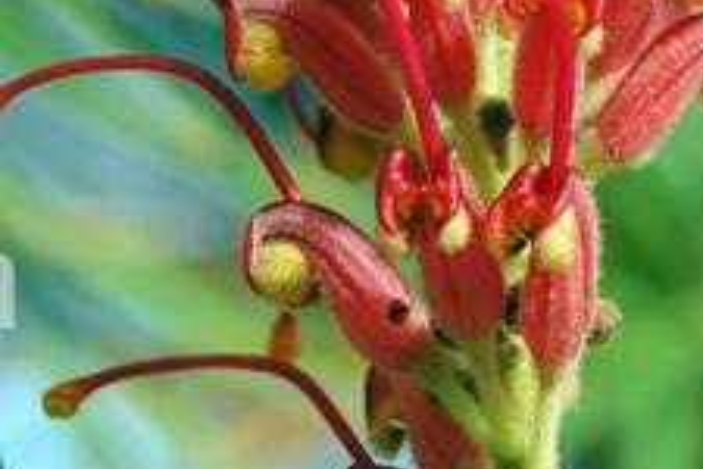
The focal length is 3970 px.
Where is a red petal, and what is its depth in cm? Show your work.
Position in the image: (563, 286)
Edges: (548, 361), (582, 179)
Size in pixels = sqrt((582 - 548)^2 + (361 - 179)^2) = 185 px
Real size ≈ 1.2 cm
Depth = focal length * real size / size in pixels = 3970 * 1.2 / 185 = 25.8 cm
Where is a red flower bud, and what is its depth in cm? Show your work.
Position in the image: (460, 264)
Edges: (451, 151), (470, 336)
Size in pixels = sqrt((470 - 451)^2 + (336 - 151)^2) = 186 px
Real size ≈ 1.2 cm
Depth = focal length * real size / size in pixels = 3970 * 1.2 / 186 = 25.6 cm
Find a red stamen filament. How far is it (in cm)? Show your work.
Position in the image: (229, 364)
Edges: (70, 379), (348, 423)
Size in pixels = sqrt((348 - 70)^2 + (423 - 379)^2) = 281 px
Real size ≈ 2.0 cm
Depth = focal length * real size / size in pixels = 3970 * 2.0 / 281 = 28.3 cm
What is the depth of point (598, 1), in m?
0.27
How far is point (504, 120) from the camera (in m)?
0.27
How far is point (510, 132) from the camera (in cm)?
26.6
